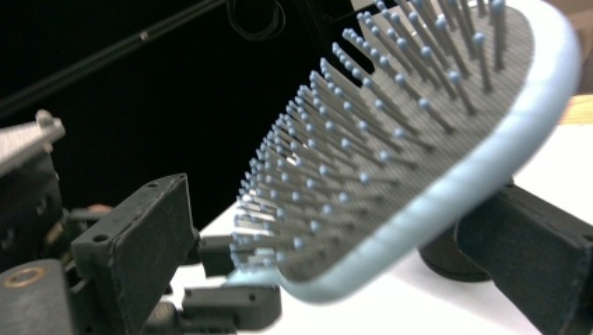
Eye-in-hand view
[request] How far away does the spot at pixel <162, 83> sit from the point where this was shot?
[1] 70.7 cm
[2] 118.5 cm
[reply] 2
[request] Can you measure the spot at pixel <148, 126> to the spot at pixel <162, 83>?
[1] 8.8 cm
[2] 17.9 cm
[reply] 2
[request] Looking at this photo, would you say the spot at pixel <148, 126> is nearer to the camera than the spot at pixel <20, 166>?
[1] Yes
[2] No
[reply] 2
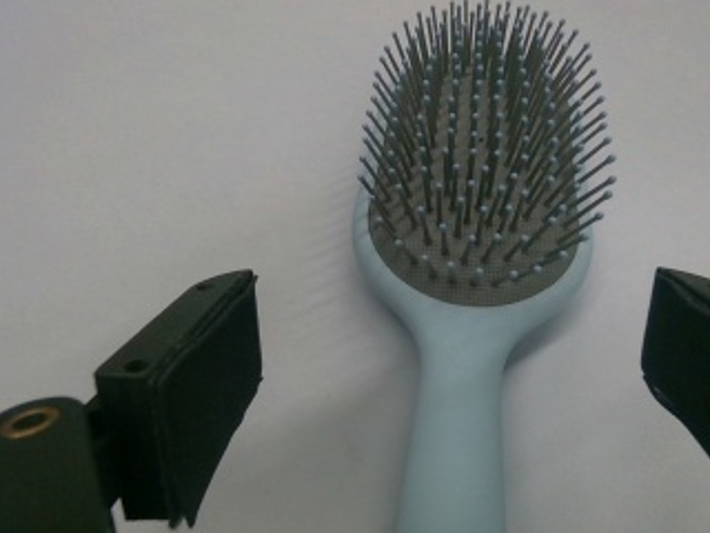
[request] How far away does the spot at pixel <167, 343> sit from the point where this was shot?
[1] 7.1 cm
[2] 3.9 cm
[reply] 1
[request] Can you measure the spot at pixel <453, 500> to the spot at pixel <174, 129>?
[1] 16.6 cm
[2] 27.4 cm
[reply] 1
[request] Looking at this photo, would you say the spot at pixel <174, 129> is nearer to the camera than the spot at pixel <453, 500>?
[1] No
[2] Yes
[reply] 1
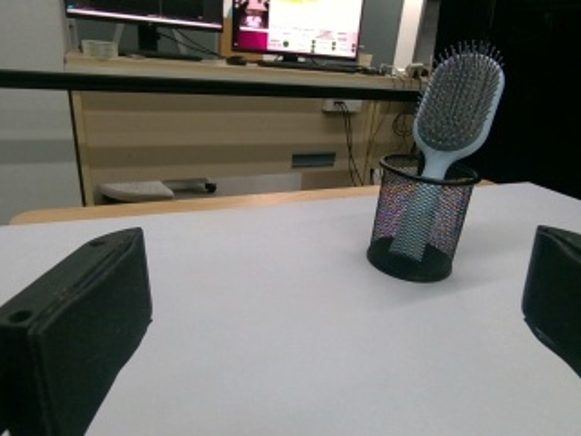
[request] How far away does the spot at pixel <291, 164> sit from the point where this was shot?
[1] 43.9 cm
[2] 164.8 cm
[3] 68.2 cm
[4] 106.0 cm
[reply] 2
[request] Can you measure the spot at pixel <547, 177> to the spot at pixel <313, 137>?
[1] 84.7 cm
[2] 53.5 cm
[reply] 1
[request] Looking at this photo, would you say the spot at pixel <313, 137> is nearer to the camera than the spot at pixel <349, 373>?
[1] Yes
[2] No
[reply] 2
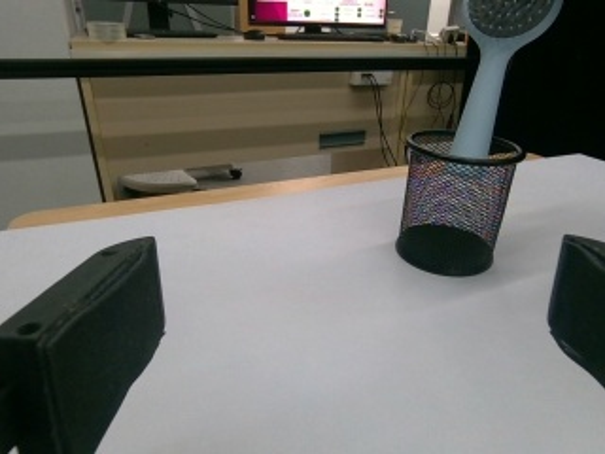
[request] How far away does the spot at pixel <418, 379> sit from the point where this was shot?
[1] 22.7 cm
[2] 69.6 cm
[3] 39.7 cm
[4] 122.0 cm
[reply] 1
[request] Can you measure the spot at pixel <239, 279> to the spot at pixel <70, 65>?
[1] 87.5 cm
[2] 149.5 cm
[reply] 1
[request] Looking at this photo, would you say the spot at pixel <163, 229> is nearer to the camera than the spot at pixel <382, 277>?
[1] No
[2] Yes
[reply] 1
